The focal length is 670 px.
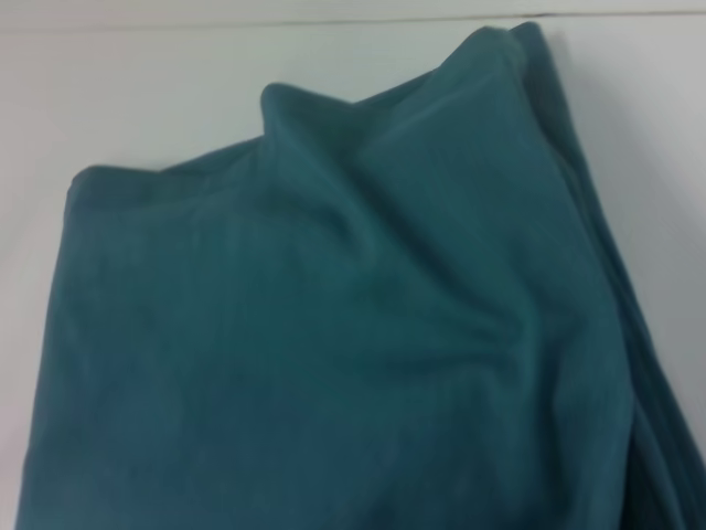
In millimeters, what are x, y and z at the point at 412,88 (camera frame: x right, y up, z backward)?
(25, 87, -325)

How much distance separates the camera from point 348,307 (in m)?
0.274

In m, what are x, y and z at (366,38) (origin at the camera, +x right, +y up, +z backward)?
(0.004, 0.122, -0.356)

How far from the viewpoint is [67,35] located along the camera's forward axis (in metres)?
0.459

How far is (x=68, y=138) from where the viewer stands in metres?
0.413

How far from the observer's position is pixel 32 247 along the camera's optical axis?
384 mm

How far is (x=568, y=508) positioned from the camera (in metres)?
0.219

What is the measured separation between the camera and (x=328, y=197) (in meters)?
0.289

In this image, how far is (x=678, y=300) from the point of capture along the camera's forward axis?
0.805 feet

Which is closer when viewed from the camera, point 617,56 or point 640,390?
point 640,390

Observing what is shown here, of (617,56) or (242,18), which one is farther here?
(242,18)

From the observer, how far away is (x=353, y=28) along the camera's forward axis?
0.363 metres

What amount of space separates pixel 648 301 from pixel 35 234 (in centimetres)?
32.6

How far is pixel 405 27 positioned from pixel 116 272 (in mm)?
192

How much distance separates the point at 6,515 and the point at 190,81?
0.248 meters

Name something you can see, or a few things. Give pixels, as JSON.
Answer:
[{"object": "shirt", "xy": [330, 331]}]

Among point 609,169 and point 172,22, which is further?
point 172,22

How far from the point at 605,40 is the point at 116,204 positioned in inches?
9.80
